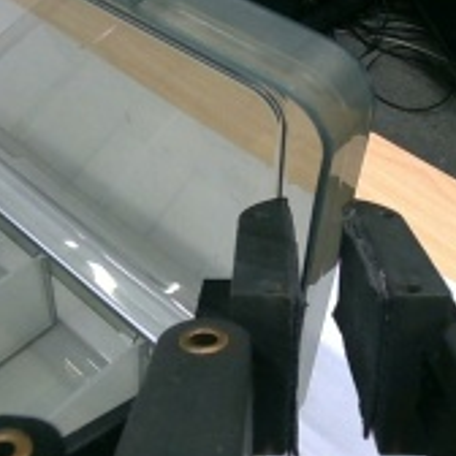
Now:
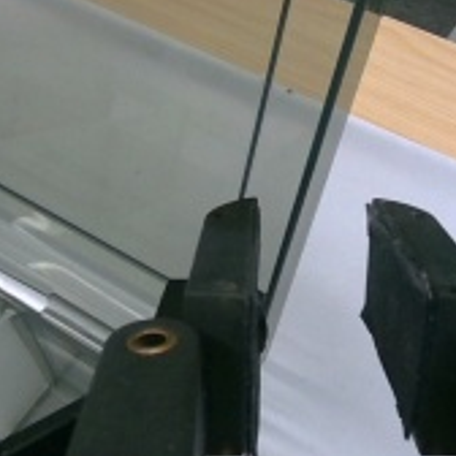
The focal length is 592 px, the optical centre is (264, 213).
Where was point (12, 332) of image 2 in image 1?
[134, 360]
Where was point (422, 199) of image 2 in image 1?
hidden
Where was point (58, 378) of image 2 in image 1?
hidden
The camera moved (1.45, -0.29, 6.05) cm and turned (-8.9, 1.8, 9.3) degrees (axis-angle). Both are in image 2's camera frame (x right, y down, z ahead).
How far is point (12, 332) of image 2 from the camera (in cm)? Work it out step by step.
Match in image 1: (134, 360)
Lens distortion: small
Without the rotation = (134, 360) rotated by (8.9, -1.8, -9.3) degrees = (136, 286)
Disparity in x = 136 - 12 = 124 px
Pixels from centre = 136 - 264 = -128 px
Depth = (focal length * move right - pixels from centre * move ahead) / disparity = (592 * 1.45 - (-128) * 6.05) / 124 = (858.4 - (-774.4)) / 124 = 1632.8 / 124 = 13.2 cm
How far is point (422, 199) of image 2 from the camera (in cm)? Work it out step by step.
Match in image 1: hidden, so can't triangulate
Depth ~ 20.5 cm
